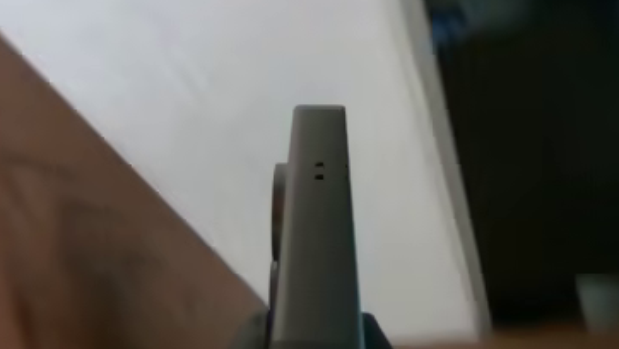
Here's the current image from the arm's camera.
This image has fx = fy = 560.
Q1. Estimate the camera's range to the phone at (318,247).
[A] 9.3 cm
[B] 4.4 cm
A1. A

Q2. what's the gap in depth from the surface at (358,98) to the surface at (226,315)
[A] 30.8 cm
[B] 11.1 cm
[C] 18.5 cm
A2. A

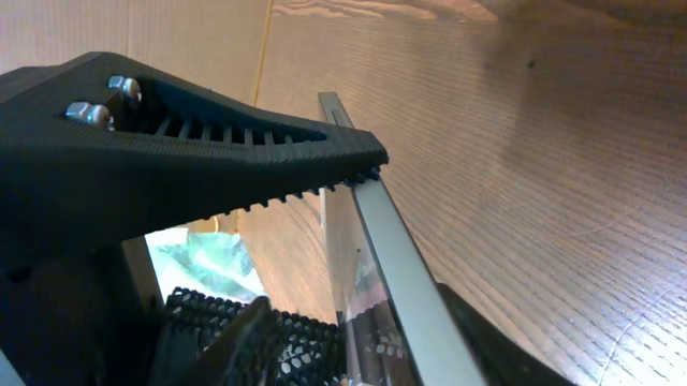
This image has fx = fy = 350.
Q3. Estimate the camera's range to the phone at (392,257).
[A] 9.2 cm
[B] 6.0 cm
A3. B

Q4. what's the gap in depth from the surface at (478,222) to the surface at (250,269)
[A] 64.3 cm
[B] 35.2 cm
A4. A

